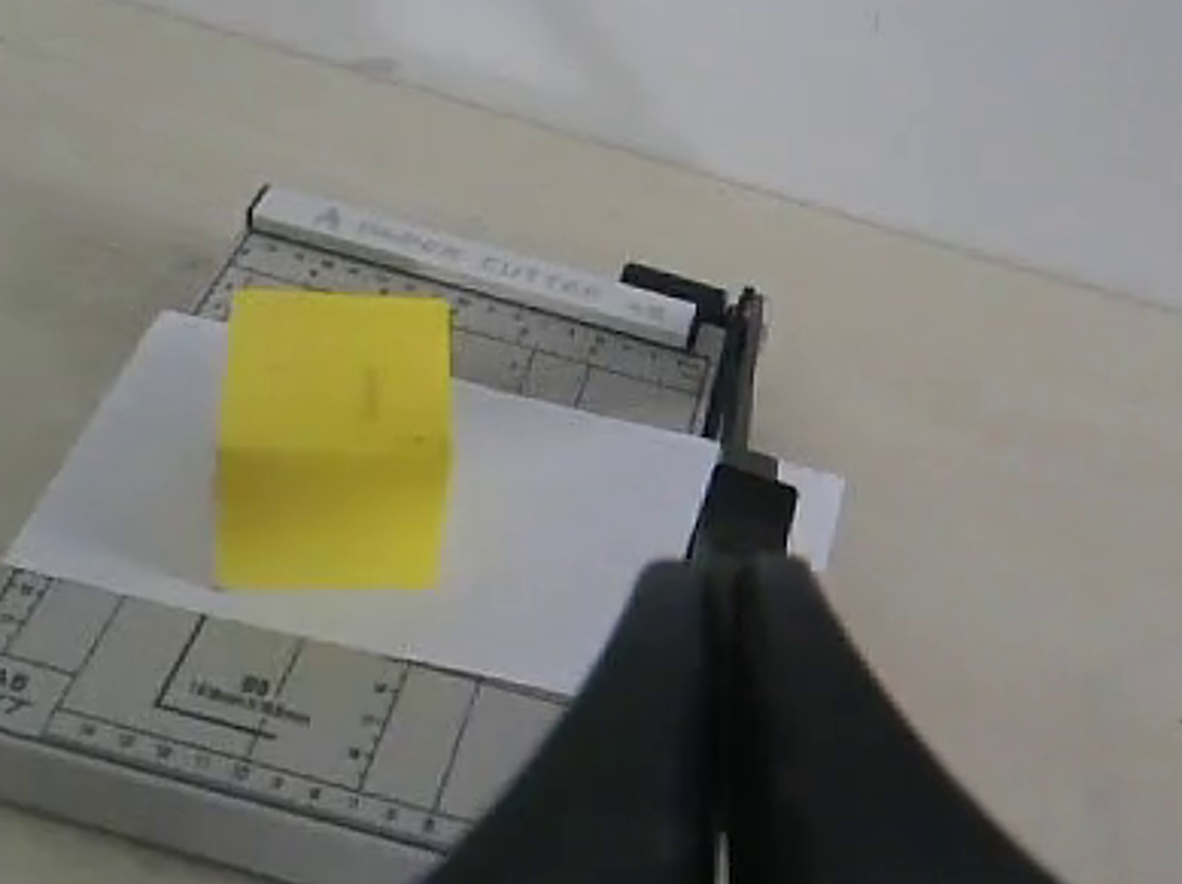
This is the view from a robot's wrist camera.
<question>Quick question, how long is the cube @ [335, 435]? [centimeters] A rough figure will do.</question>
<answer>8 centimeters.</answer>
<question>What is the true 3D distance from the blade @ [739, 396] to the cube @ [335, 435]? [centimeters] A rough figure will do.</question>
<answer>16 centimeters.</answer>
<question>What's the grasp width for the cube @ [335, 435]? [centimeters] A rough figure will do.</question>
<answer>6 centimeters.</answer>
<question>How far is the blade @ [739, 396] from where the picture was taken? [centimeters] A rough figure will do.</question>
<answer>51 centimeters.</answer>
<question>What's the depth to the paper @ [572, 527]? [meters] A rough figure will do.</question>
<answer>0.47 meters.</answer>
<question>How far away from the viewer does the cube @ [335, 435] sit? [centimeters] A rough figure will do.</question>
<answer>40 centimeters.</answer>
